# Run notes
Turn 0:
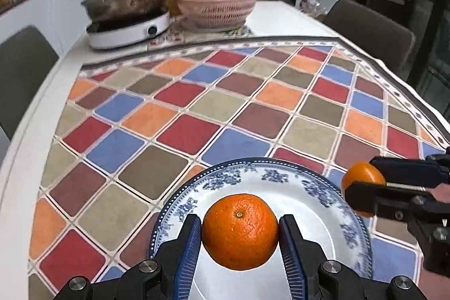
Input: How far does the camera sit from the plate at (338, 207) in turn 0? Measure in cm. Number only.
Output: 24.9
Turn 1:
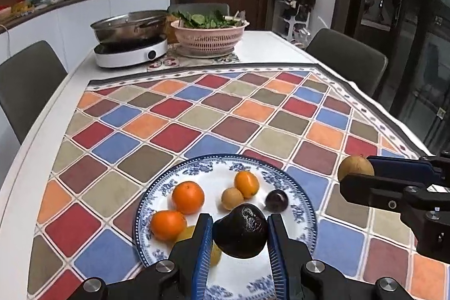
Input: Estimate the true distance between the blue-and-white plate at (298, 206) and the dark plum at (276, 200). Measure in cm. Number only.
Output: 3.2
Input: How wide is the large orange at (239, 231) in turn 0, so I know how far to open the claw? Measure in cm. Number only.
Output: 3.6
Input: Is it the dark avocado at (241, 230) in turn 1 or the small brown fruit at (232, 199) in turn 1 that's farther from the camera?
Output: small brown fruit
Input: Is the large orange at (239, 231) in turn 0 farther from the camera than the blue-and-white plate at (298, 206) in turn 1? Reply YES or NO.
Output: NO
